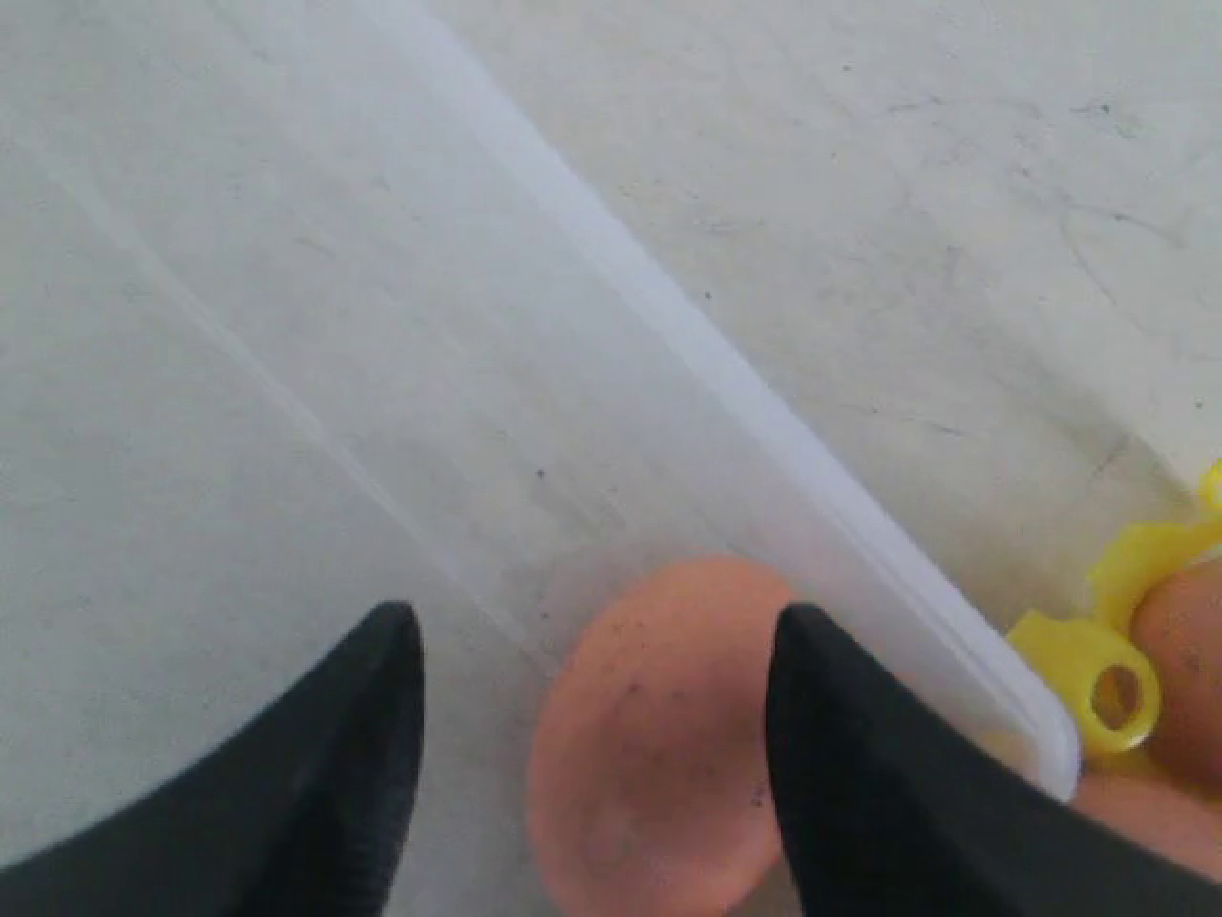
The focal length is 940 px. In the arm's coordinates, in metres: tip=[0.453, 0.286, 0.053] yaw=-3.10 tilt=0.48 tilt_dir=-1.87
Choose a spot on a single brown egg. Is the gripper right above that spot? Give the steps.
Single brown egg: pixel (650, 767)
Going straight down, the gripper lands at: (582, 650)
Gap right in the image ≈ 0.008 m
Gap up in the image ≈ -0.013 m
Image right, in the arm's axes = (cos(yaw), sin(yaw)) = (cos(-3.10), sin(-3.10)) = (-0.999, -0.042)
Image up, in the arm's axes = (-sin(yaw), cos(yaw)) = (0.042, -0.999)
Move = gap right × image right + gap up × image up = 0.008 × (-0.999, -0.042) + (-0.013) × (0.042, -0.999) = (-0.009, 0.013) m
New position = tip + move = (0.453, 0.286) + (-0.009, 0.013) = (0.444, 0.299) m
Length of the move = √((-0.009)² + 0.013²) = 0.016 m
Lined up (within 0.02 m)? 0.016 < 0.02, so yes
